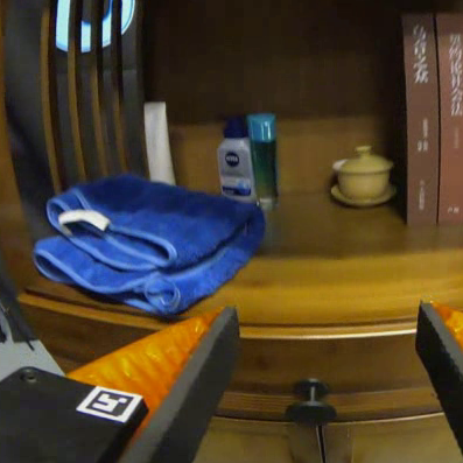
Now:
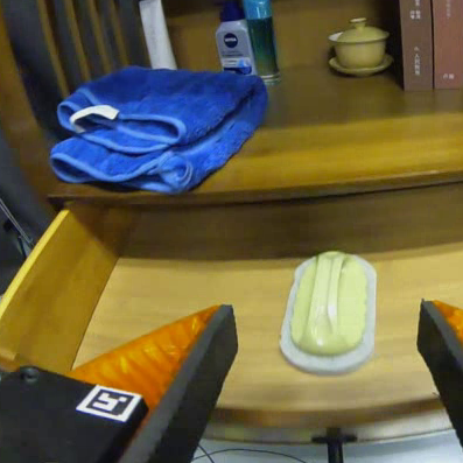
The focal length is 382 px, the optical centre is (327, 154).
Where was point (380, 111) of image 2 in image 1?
[381, 246]
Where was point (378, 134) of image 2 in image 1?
[378, 271]
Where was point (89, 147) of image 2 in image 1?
[74, 251]
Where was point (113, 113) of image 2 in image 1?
[103, 223]
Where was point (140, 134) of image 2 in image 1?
[129, 250]
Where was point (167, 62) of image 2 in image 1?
[165, 172]
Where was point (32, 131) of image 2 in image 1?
[17, 219]
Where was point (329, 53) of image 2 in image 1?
[331, 181]
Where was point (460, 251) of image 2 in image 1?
hidden
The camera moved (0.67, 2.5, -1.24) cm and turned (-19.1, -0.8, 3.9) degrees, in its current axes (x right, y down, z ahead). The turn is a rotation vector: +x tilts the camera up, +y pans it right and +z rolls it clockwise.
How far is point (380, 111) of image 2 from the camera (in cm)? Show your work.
In image 1: (381, 246)
Lens distortion: too large to triangulate
Depth ≈ 39.7 cm
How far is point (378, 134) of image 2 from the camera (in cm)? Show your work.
In image 1: (378, 271)
Lens distortion: too large to triangulate
Depth ≈ 35.1 cm
